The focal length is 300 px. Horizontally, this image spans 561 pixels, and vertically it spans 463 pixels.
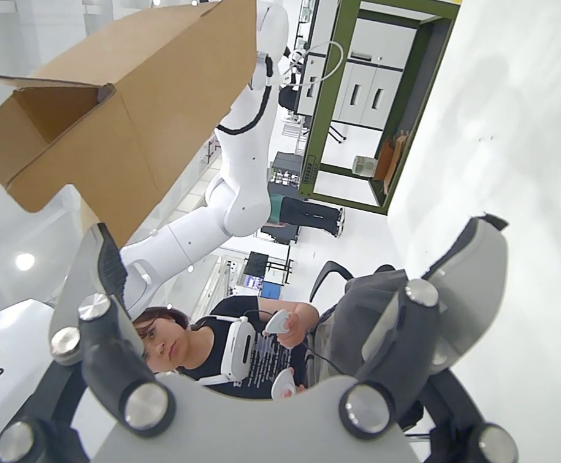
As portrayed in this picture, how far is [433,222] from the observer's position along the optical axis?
420 millimetres

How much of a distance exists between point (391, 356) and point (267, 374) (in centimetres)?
83.3

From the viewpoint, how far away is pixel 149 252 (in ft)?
1.71

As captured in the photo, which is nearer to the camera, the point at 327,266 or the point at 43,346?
the point at 43,346

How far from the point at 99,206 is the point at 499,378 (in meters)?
0.35

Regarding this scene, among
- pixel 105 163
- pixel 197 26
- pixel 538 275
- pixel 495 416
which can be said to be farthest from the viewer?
pixel 495 416

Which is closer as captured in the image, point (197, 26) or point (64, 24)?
point (197, 26)

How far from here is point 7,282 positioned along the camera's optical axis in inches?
137.71

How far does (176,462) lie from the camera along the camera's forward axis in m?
0.05

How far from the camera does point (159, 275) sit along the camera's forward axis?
53.2cm

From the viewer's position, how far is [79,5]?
319.8 cm

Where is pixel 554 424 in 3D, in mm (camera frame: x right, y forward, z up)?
(202, 208, -144)

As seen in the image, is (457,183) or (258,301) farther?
(258,301)

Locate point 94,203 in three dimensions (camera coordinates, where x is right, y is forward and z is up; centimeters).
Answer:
(-8.9, 13.5, 1.3)

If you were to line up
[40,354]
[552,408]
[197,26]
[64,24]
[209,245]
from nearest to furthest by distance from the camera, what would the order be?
[197,26] → [552,408] → [40,354] → [209,245] → [64,24]

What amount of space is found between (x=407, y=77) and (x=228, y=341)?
102.0cm

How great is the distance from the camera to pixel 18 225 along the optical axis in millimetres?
3473

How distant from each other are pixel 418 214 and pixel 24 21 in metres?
4.59

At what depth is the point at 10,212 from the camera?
3350mm

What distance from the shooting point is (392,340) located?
0.242 feet

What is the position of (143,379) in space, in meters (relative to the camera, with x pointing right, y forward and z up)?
(-0.029, 0.064, -0.032)

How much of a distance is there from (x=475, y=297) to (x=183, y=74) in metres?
0.17

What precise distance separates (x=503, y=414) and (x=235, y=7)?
0.40m
